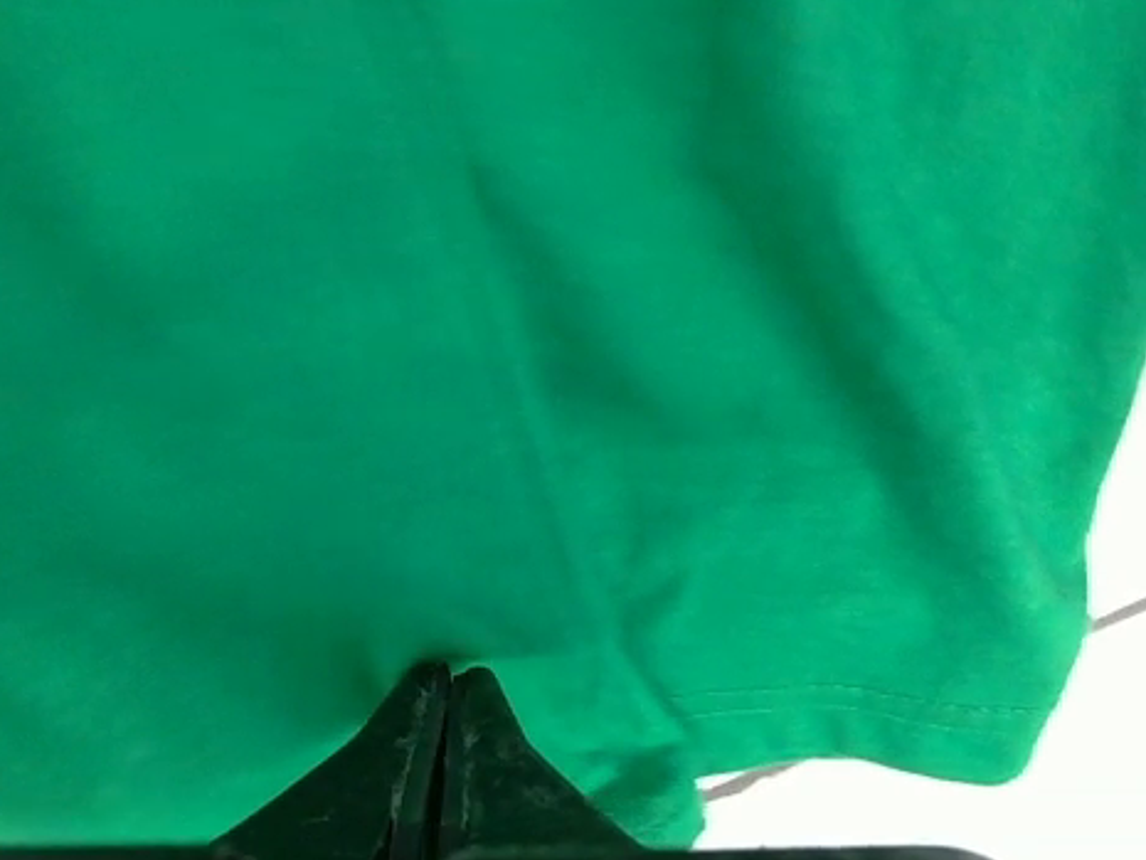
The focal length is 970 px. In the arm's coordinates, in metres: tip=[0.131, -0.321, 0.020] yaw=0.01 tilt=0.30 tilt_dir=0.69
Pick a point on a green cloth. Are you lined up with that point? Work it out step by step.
Green cloth: pixel (203, 348)
Spot straight below the gripper: (447, 655)
Gap right in the image: about -0.027 m
Gap up in the image: about 0.055 m
Image right, in the arm's axes = (cos(yaw), sin(yaw)) = (cos(0.01), sin(0.01)) = (1.000, 0.010)
Image up, in the arm's axes = (-sin(yaw), cos(yaw)) = (-0.010, 1.000)
Move = gap right * image right + gap up * image up = -0.027 * (1.000, 0.010) + 0.055 * (-0.010, 1.000) = (-0.028, 0.055) m
Target = tip + move = (0.131, -0.321) + (-0.028, 0.055) = (0.103, -0.266) m
Distance to move = sqrt((-0.028)^2 + 0.055^2) = 0.062 m
Lined up (within 0.02 m)? 0.062 >= 0.02, so no
